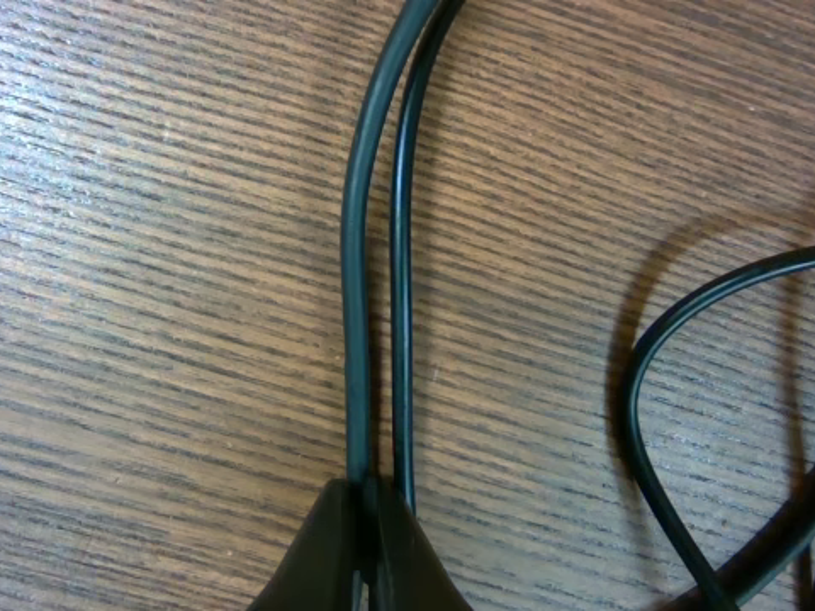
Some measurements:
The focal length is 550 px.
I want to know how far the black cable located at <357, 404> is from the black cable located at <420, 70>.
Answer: About 5.8 centimetres.
